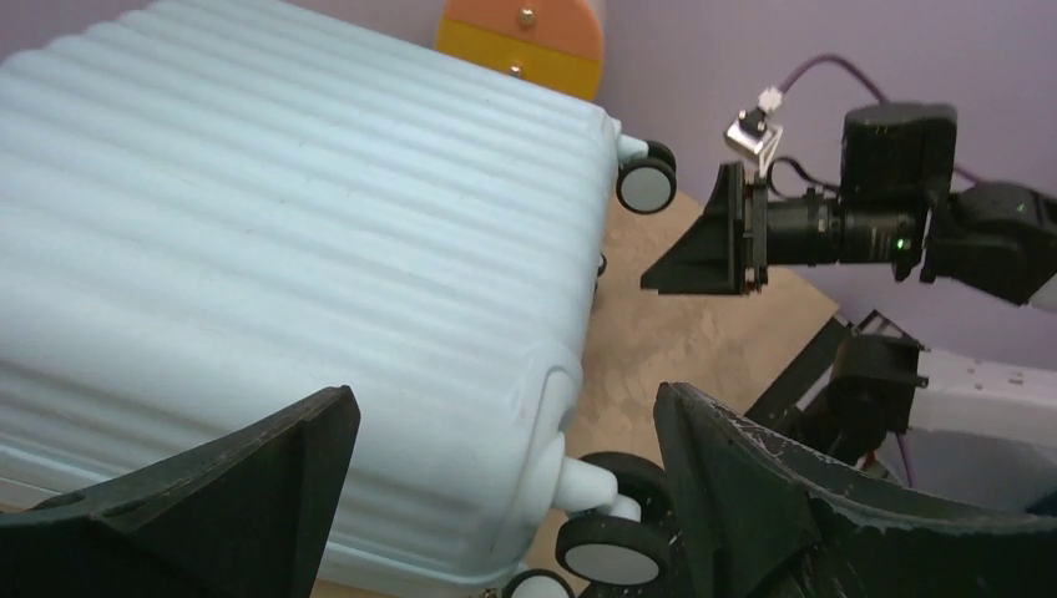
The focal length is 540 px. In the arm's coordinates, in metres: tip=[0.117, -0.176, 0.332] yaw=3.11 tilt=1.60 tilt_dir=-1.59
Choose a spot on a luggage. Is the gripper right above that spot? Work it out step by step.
Luggage: pixel (287, 212)
Going straight down, the gripper lands at: (449, 583)
Offset right in the picture ≈ -0.116 m
Offset up in the picture ≈ 0.152 m
Picture right, in the arm's axes = (cos(yaw), sin(yaw)) = (cos(3.11), sin(3.11)) = (-1.000, 0.032)
Picture up, in the arm's axes = (-sin(yaw), cos(yaw)) = (-0.032, -1.000)
Move = offset right × picture right + offset up × picture up = -0.116 × (-1.000, 0.032) + 0.152 × (-0.032, -1.000) = (0.111, -0.156) m
Goal = tip + move = (0.117, -0.176) + (0.111, -0.156) = (0.228, -0.332) m
Length of the move = √(0.111² + (-0.156)²) = 0.191 m
Lined up (within 0.02 m)? 0.191 ≥ 0.02, so no
